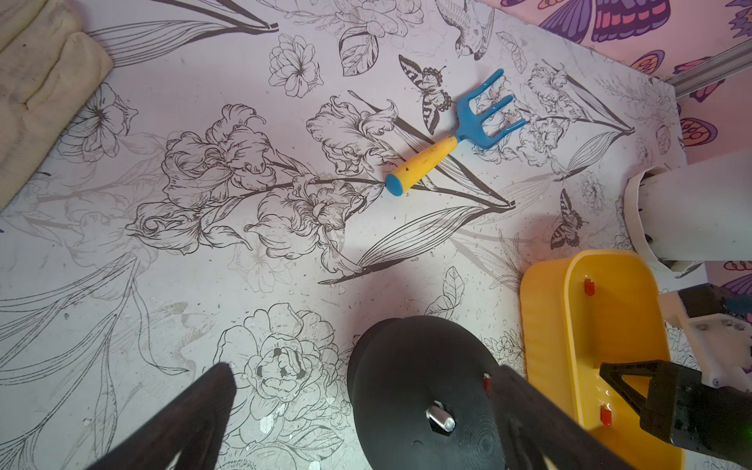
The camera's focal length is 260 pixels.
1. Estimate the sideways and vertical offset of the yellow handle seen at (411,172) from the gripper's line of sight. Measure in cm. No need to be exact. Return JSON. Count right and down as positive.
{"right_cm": 5, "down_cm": -1}
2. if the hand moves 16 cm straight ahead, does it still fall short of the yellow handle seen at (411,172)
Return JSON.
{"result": true}
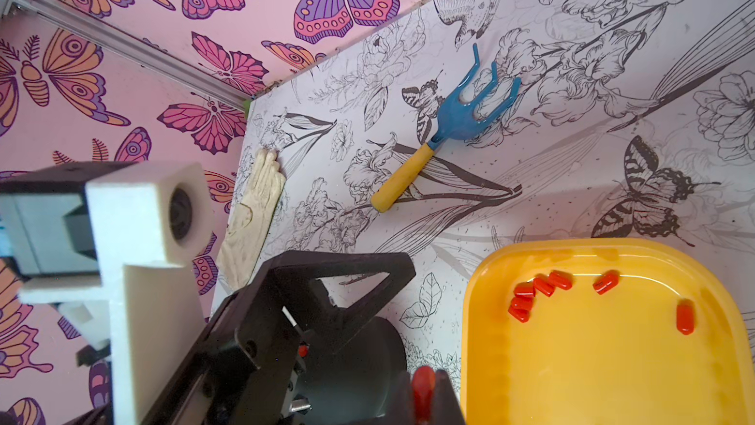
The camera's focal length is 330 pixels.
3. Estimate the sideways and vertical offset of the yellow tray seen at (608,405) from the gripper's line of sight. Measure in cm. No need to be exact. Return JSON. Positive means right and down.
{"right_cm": 14, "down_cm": 15}
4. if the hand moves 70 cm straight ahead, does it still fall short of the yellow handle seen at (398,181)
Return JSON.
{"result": false}
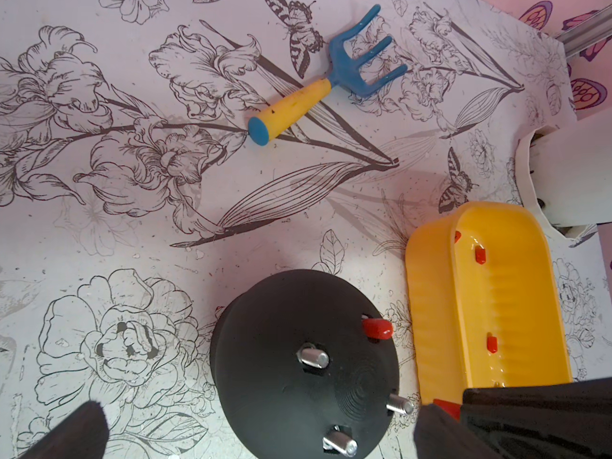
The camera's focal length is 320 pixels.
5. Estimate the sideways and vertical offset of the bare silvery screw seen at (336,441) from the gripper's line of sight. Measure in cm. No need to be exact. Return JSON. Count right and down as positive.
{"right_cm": 4, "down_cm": 6}
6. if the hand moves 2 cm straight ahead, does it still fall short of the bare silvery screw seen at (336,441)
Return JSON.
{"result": true}
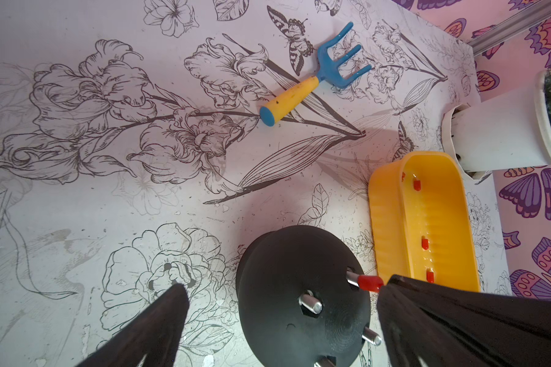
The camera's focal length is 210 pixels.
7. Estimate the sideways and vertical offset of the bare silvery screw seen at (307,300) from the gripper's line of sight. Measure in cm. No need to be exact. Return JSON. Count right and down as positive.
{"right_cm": 2, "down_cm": 4}
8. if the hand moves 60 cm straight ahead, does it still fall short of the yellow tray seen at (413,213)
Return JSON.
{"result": false}
